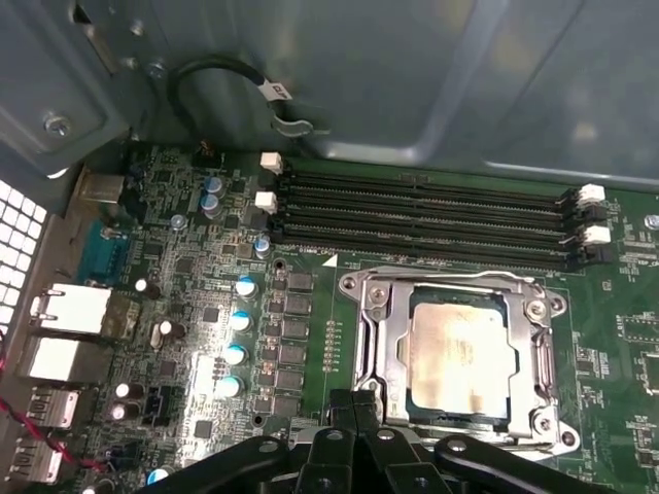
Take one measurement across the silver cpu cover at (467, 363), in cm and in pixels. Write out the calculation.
Physical size: about 8.3 cm
Opposite edges: (355, 358), (553, 367)
Apparent size = sqrt((553 - 355)^2 + (367 - 358)^2) = 198 px
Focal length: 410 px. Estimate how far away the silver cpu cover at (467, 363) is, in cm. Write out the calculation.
Depth = focal length * physical size / apparent size = 410 * 8.3 / 198 = 17.2 cm
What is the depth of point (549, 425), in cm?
16.2
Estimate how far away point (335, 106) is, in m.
0.17
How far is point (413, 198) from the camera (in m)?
0.20
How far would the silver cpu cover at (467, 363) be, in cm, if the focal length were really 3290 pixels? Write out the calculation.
Depth = focal length * physical size / apparent size = 3290 * 8.3 / 198 = 137.9 cm
